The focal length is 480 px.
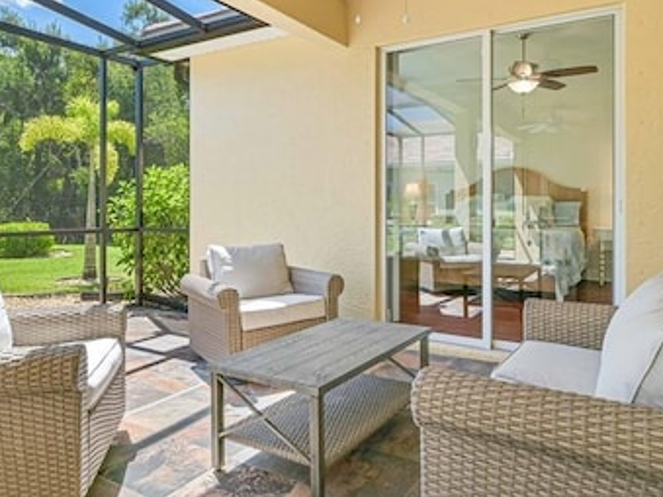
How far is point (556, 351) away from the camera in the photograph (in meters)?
2.26

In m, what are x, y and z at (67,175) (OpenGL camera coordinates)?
(-2.73, 0.77, -4.93)

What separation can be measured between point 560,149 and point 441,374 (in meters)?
2.74

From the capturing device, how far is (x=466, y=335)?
3.90 metres

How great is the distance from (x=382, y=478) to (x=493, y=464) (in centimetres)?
95

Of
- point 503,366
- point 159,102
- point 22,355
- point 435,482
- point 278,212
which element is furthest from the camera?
point 159,102

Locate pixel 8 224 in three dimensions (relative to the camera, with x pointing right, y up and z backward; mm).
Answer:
(-3028, 239, -4500)

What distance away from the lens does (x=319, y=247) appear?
4450 mm

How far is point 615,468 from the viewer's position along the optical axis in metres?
1.14

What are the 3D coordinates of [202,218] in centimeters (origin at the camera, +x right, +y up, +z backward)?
(-140, 34, -520)

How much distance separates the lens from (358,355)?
2.28 m

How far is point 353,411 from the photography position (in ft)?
7.75

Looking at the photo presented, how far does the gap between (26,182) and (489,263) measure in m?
4.35

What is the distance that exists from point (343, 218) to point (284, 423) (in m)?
2.36

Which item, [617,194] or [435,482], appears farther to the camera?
[617,194]

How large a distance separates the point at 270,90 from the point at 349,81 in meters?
0.87

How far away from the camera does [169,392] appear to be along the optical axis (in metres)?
3.06

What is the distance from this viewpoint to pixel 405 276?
4222 mm

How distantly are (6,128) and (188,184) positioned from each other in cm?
184

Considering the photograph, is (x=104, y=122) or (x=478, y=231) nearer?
(x=478, y=231)

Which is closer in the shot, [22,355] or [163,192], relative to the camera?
[22,355]

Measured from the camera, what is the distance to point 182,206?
228 inches

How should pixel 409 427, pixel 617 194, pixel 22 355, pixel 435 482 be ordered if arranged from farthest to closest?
pixel 617 194, pixel 409 427, pixel 22 355, pixel 435 482
